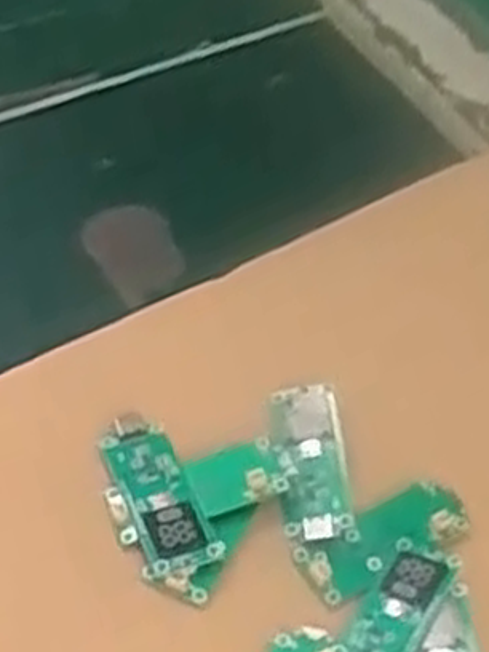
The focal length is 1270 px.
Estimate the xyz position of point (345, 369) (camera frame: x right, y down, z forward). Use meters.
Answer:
(0.030, 0.013, 0.378)

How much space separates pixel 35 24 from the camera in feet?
1.561

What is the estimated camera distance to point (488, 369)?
39.3 centimetres

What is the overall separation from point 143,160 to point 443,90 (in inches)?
4.58

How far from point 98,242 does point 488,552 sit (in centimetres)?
15.6

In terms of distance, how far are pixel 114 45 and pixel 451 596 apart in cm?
24.6

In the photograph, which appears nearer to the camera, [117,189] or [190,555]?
[190,555]

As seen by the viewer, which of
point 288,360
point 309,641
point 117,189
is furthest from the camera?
point 117,189

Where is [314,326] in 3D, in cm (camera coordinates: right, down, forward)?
(2.1, 0.1, 38.7)

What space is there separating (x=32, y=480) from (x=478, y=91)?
232 mm

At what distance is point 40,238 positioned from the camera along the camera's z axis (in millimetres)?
407

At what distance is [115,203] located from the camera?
0.424 metres

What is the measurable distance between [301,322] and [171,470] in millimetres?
68

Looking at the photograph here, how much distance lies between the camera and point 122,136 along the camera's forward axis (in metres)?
0.446

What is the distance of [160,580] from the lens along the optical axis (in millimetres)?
327

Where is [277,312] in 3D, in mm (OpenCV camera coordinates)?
(10, -4, 389)

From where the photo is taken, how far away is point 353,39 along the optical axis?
0.494 meters

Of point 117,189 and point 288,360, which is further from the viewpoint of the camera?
point 117,189

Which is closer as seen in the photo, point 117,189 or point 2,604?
point 2,604

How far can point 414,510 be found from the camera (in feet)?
1.147

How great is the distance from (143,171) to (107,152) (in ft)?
0.047

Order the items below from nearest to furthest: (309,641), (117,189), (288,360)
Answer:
1. (309,641)
2. (288,360)
3. (117,189)

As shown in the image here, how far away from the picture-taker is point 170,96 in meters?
0.462
